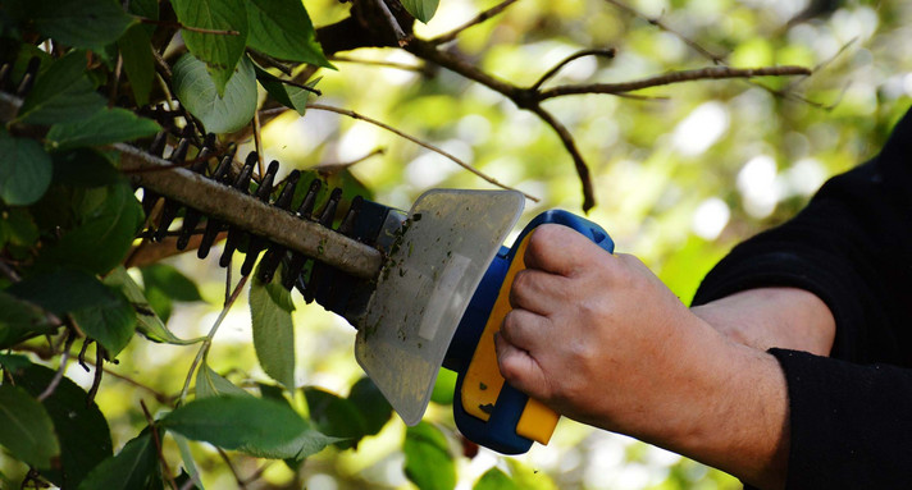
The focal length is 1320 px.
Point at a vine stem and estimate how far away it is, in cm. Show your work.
Pixel: (210, 337)
Endpoints: (178, 403), (244, 275)
Size in the image = sqrt((244 - 178)^2 + (403 - 275)^2) = 144 px
Physical size ≈ 6.8 cm
Distance = focal length * physical size / size in the image = 1320 * 6.8 / 144 = 62.3 cm
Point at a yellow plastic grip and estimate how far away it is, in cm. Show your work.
Pixel: (489, 371)
Endpoints: (518, 433), (525, 236)
Size in the image = sqrt((525 - 518)^2 + (433 - 236)^2) = 197 px
Physical size ≈ 10.3 cm
Distance = focal length * physical size / size in the image = 1320 * 10.3 / 197 = 69.0 cm
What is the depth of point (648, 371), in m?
0.674
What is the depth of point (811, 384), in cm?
72.5
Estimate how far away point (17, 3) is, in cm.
49.0
